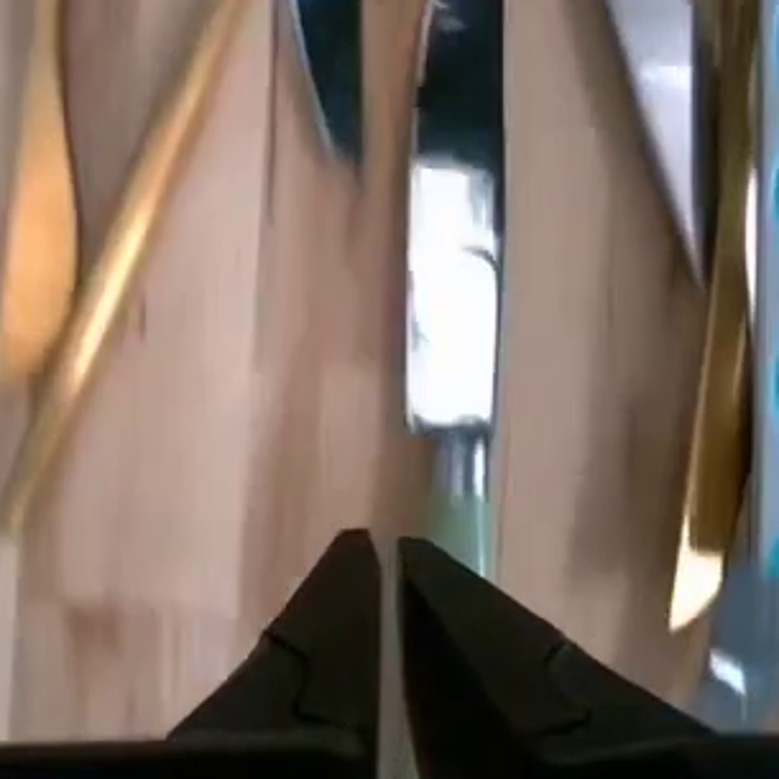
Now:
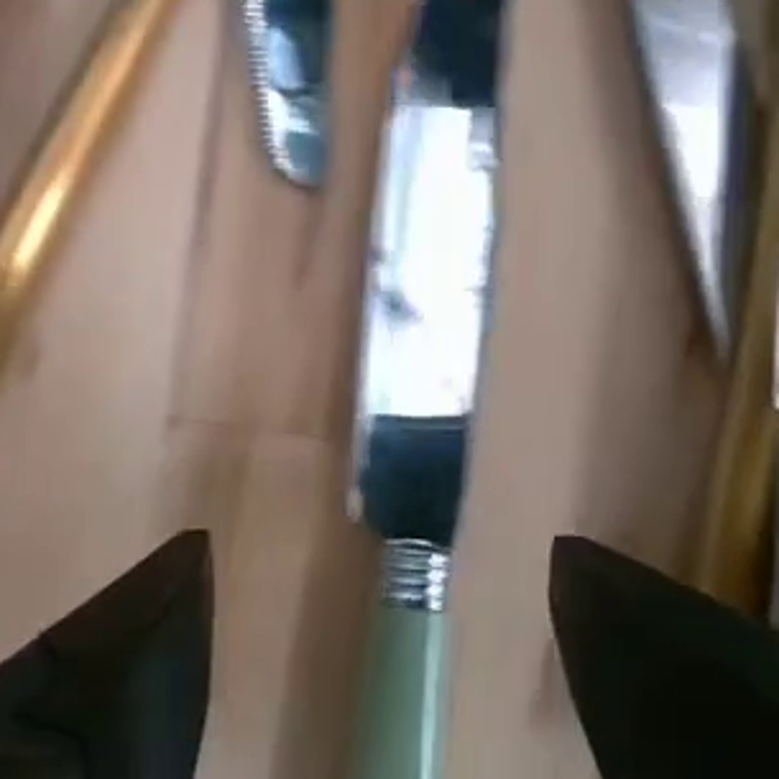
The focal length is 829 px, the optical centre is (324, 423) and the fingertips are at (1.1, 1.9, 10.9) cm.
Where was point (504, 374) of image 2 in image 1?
[524, 297]
